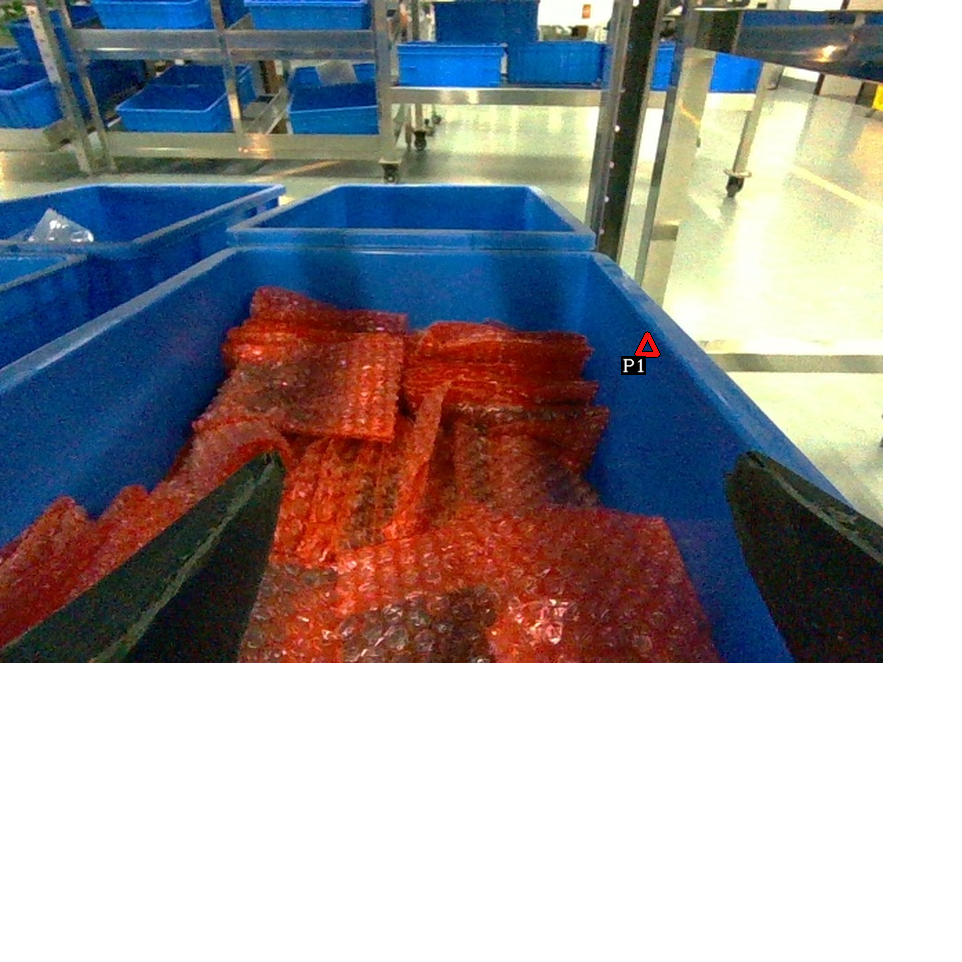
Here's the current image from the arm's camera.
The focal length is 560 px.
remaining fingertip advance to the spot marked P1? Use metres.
0.215 metres.
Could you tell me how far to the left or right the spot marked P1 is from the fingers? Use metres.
Looks like 0.107 metres to the right.
